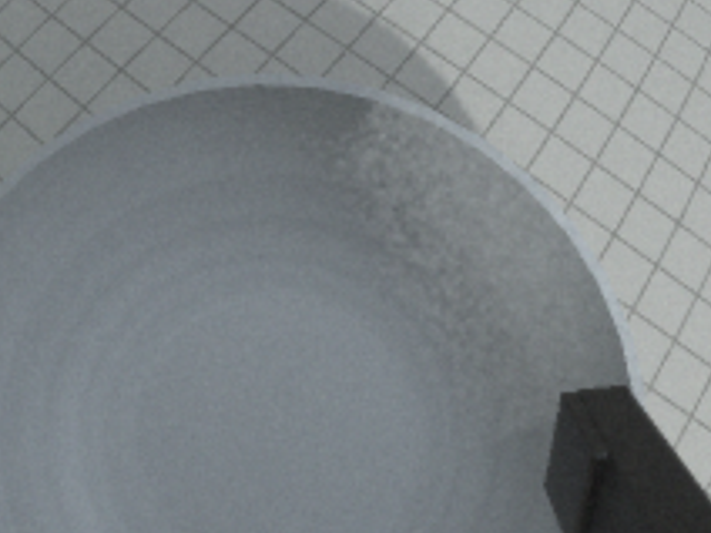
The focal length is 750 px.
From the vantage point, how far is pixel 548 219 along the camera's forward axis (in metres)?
0.168

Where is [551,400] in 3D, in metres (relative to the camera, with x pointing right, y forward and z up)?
(0.047, 0.176, -0.033)

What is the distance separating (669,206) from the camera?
0.709 ft

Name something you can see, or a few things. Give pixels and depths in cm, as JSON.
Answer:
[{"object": "bowl", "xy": [266, 430], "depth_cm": 18.6}]

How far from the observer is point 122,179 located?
0.574 feet

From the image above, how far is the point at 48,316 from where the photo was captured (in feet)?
0.573

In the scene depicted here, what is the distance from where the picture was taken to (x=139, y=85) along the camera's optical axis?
0.210 meters

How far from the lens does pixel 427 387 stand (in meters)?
0.192

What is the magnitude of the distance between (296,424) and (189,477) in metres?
0.030

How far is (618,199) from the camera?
215 mm

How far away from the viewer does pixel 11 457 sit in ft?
0.539

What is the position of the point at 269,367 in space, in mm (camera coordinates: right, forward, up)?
(-22, 190, -26)
